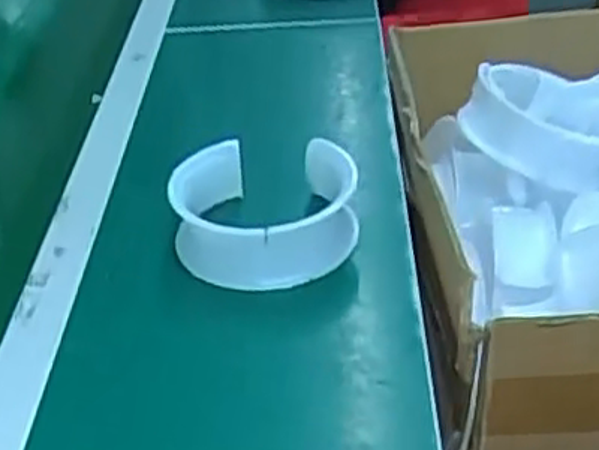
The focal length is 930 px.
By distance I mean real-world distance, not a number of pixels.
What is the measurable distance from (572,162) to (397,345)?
0.307 m

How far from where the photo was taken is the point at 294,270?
2.196ft

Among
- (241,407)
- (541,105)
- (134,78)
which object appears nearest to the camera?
(241,407)

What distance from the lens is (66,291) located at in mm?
702

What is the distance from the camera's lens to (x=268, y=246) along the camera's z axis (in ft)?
2.147

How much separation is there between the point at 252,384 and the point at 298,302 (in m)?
0.102

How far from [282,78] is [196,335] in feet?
1.867

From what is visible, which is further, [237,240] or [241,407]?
[237,240]

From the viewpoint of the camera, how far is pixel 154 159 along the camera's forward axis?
1.206m

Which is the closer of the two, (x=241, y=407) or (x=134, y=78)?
(x=241, y=407)

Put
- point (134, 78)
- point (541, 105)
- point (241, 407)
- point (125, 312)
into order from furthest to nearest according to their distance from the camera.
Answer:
point (134, 78) → point (541, 105) → point (125, 312) → point (241, 407)

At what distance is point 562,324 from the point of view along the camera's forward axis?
579 millimetres

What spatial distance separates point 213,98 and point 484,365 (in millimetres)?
655

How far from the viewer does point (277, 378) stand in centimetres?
58.4

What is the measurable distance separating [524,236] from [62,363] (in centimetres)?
41.2

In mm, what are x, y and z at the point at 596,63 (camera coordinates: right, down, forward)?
(312, -168, 992)

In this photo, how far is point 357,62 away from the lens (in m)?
0.996

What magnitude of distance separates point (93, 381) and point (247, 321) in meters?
0.123

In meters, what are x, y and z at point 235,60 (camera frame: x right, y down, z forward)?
(-0.076, -0.194, 1.109)

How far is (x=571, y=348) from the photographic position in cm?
58.6

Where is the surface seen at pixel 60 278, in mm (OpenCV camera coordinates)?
(-184, 41, 709)

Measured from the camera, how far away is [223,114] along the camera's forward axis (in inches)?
46.23
